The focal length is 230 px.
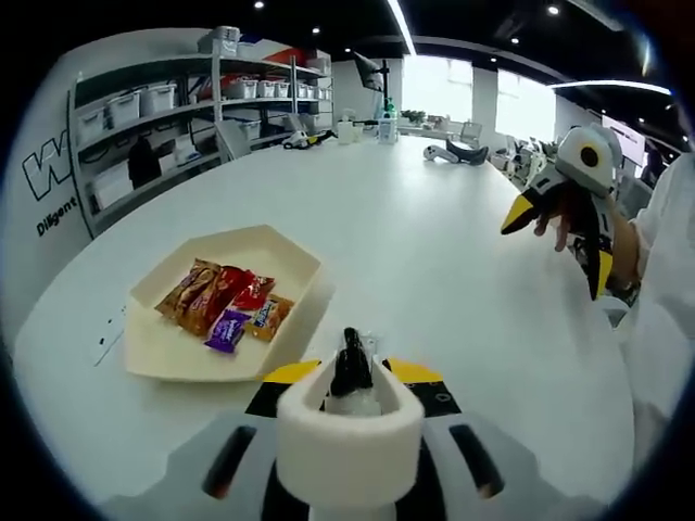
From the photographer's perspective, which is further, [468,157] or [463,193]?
[468,157]

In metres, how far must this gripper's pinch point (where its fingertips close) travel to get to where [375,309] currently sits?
0.075

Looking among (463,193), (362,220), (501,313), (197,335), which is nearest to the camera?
(197,335)

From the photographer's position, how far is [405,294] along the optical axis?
0.210 meters

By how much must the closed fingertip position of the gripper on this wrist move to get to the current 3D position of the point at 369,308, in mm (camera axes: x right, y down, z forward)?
(18, -8, 73)

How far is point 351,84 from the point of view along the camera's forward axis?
3.965 meters

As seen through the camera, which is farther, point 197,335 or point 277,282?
point 277,282

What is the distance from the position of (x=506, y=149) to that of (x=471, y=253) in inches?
219.23

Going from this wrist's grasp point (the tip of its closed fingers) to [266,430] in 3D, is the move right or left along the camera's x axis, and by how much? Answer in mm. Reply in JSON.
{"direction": "left", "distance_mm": 23}

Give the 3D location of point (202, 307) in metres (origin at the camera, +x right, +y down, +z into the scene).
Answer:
(-0.132, 0.042, 0.168)

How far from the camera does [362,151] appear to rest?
851mm

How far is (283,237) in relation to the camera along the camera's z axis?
0.232 metres

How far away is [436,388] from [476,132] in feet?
16.338

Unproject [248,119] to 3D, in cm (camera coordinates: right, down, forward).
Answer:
(-146.9, -197.6, 255.2)

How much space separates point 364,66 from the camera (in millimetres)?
1379

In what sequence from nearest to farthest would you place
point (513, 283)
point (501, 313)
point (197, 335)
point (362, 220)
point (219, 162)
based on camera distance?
point (197, 335)
point (501, 313)
point (513, 283)
point (362, 220)
point (219, 162)

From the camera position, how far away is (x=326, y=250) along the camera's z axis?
273mm

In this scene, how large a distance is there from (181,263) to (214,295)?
3.71 inches

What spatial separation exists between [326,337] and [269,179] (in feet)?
1.663

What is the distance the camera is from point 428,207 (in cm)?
37.5

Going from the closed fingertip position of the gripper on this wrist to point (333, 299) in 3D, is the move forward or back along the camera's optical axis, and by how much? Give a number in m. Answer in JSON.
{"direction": "forward", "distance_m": 0.083}

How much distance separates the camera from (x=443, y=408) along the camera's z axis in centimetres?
6.0

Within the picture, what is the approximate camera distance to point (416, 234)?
0.983 feet

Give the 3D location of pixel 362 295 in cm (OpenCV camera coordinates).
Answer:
(0.9, 3.3, 21.1)

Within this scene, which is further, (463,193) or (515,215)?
(463,193)

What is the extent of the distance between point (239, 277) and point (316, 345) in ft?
0.331

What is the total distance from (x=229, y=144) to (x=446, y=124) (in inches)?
118.22
